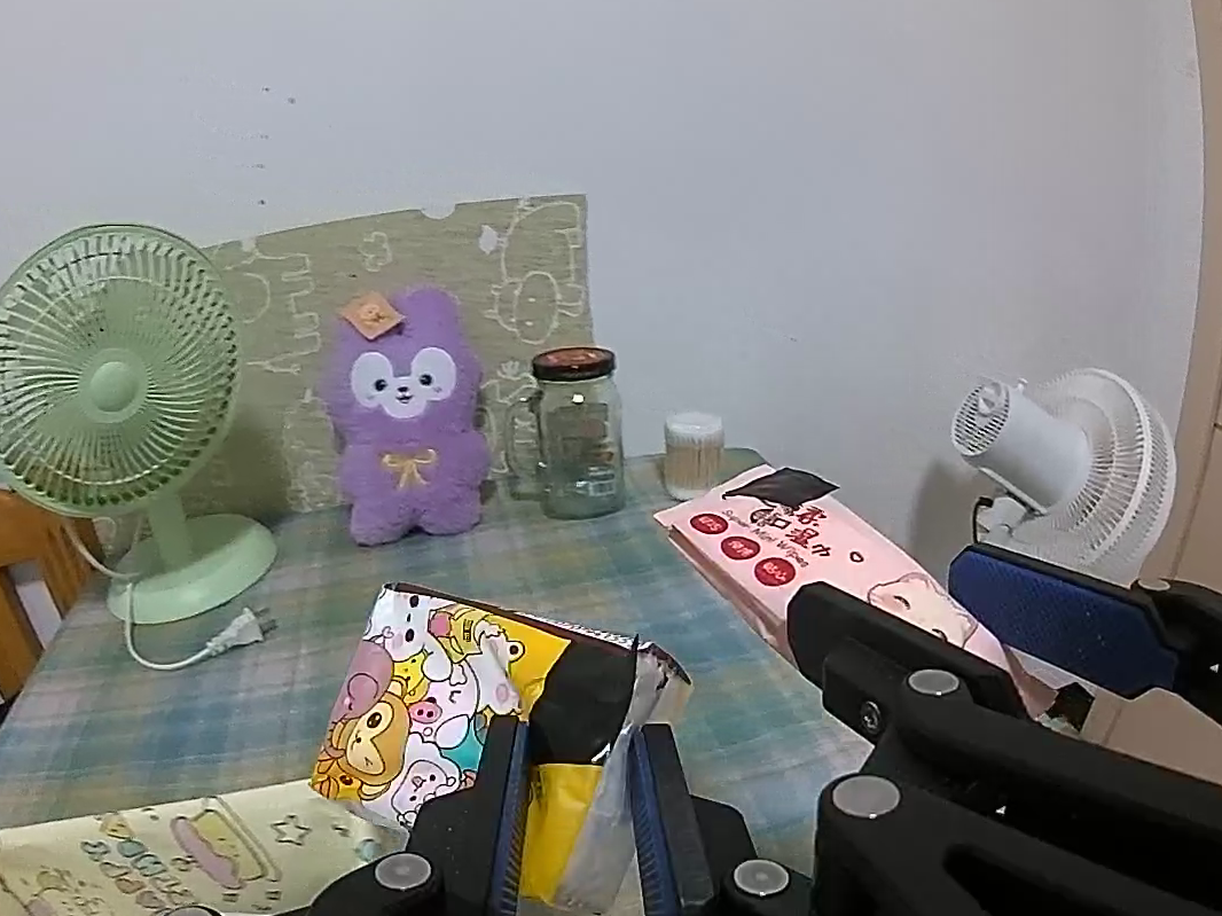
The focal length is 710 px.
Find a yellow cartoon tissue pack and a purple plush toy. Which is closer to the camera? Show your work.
Yellow cartoon tissue pack: at (435, 667), depth ≈ 14.3 cm
Purple plush toy: at (396, 393), depth ≈ 57.8 cm
Depths: 14.3 < 57.8
Answer: yellow cartoon tissue pack
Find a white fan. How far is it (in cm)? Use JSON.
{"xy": [1078, 451], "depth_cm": 64.1}
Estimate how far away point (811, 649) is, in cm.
12.7
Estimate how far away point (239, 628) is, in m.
0.480
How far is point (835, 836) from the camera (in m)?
0.062
